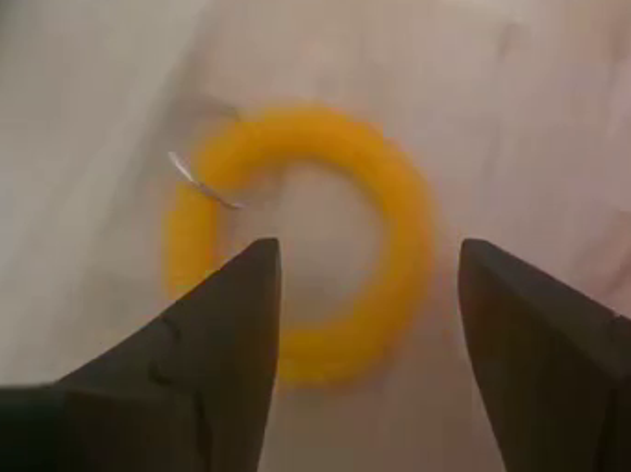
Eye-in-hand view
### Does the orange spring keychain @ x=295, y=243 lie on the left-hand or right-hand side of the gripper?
left

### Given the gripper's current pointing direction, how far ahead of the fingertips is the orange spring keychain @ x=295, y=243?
roughly 0.010 m

